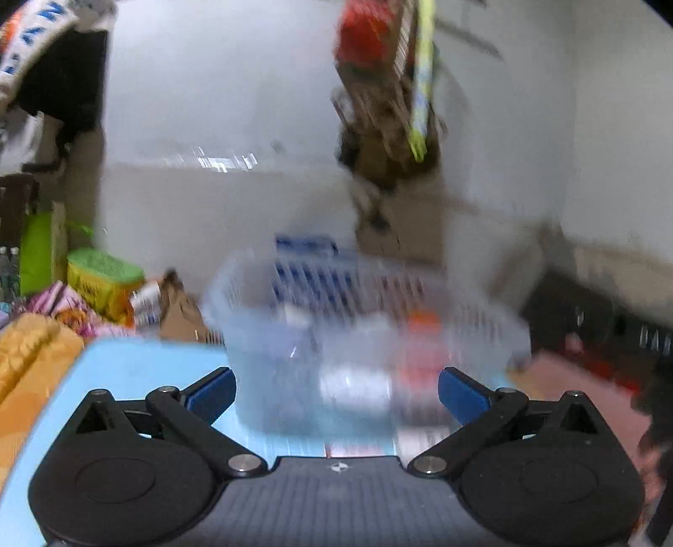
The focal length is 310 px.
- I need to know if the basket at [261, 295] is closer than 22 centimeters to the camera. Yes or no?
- No
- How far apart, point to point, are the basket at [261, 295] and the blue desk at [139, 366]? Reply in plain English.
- ~16.8 centimeters
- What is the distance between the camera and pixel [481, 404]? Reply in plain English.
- 9.6 centimeters.
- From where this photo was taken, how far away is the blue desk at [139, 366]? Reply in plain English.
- It's roughly 29.7 centimeters from the lens.
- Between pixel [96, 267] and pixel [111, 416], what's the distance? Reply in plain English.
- Looks like 99.8 centimeters.
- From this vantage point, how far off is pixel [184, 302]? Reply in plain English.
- Depth: 95.2 centimeters.
